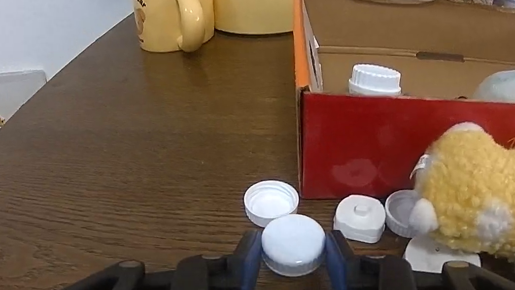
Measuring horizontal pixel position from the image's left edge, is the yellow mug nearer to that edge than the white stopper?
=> yes
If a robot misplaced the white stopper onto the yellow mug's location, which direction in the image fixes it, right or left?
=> right
